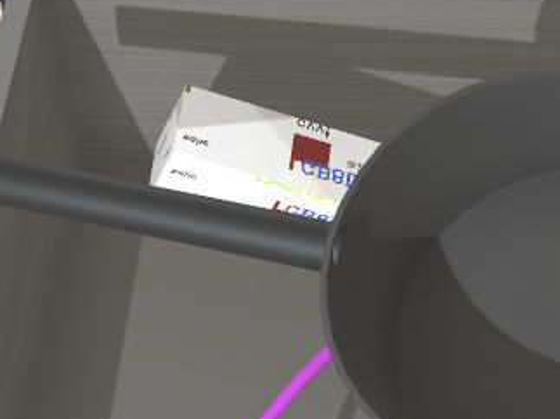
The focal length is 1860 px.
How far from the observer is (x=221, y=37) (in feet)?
3.32

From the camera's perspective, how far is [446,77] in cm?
102.0

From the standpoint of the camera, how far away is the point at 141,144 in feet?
3.55

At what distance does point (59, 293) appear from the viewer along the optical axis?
1.03 meters

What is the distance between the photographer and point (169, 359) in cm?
99.9

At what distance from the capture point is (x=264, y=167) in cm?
92.0

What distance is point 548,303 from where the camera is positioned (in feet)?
2.69

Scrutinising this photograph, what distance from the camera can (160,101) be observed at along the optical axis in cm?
105.4
